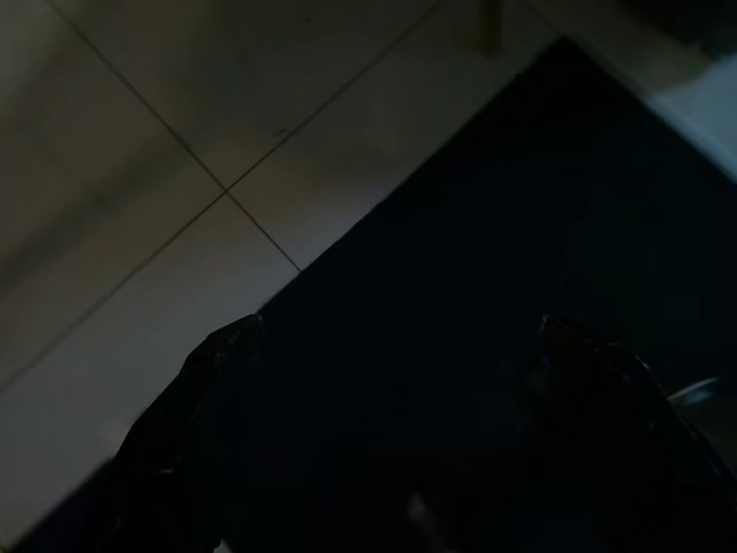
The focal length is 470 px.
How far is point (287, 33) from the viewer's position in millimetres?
820

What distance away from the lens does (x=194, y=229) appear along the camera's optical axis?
0.729 meters

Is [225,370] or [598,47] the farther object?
[598,47]

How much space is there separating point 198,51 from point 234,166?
0.235 metres

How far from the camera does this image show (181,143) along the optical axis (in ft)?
2.536

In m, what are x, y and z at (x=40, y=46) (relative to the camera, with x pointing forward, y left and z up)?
(0.826, 0.597, 0.407)

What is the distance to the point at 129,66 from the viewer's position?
2.658 feet

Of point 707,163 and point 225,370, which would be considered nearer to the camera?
point 225,370

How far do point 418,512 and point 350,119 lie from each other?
60.2 cm

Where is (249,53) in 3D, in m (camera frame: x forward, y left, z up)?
(0.809, 0.221, 0.386)

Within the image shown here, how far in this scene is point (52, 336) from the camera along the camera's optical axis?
2.272 ft

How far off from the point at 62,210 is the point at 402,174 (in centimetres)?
56.2

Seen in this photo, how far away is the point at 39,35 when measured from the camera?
2.721 feet

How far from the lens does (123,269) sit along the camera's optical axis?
0.723m

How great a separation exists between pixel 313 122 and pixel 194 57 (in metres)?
0.250

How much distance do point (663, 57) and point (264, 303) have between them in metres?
0.797

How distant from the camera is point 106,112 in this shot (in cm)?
79.6

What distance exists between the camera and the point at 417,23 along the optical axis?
0.831m

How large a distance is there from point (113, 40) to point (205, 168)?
1.026ft

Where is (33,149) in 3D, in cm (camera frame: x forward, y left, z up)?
(79.4, 58.7, 21.6)

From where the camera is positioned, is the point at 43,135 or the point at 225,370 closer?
the point at 225,370
